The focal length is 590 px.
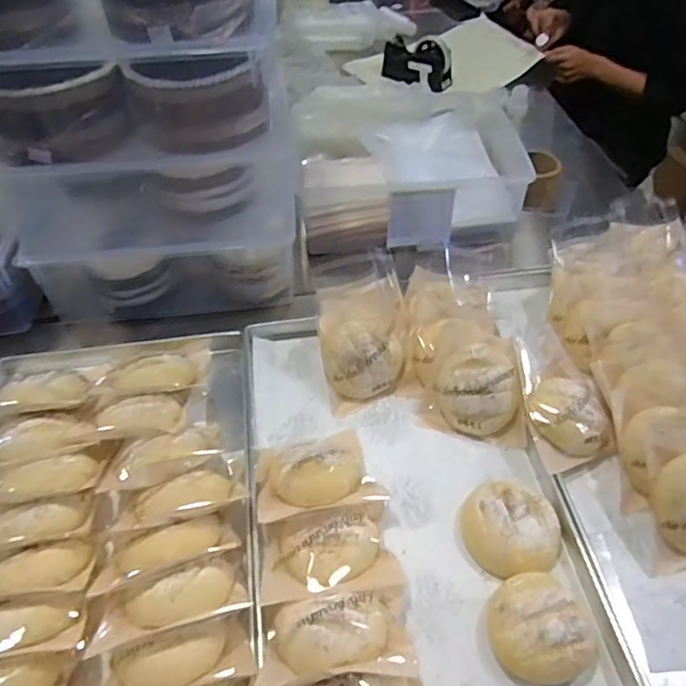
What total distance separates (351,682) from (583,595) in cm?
24.8

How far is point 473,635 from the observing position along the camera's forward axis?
21.77 inches

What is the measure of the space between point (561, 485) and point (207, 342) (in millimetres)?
479

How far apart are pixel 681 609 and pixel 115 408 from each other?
2.055ft

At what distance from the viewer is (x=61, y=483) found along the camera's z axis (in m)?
0.611

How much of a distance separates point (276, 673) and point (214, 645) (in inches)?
2.43

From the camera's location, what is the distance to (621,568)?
23.49 inches

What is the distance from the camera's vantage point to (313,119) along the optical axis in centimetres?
108.5

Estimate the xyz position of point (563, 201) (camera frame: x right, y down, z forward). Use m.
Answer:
(0.379, -0.243, 1.011)

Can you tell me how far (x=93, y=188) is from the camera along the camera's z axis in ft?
2.870

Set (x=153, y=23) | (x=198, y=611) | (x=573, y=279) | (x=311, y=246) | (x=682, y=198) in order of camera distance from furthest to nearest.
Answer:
(x=682, y=198) > (x=311, y=246) > (x=573, y=279) > (x=153, y=23) > (x=198, y=611)

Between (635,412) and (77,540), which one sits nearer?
(77,540)

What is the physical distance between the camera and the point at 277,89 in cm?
77.2

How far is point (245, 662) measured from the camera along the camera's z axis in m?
0.519

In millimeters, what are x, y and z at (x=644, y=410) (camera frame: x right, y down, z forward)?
(342, 77, 668)

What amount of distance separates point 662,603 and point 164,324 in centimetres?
72.1

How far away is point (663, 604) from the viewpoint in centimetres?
57.4

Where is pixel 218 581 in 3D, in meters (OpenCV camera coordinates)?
(-0.114, 0.218, 0.536)

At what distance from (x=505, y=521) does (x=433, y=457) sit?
4.64 inches

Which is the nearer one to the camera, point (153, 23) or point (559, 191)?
point (153, 23)

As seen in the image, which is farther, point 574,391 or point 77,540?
point 574,391

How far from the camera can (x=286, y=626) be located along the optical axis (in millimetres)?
521

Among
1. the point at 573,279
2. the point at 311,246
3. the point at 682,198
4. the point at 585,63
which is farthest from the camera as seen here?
the point at 682,198
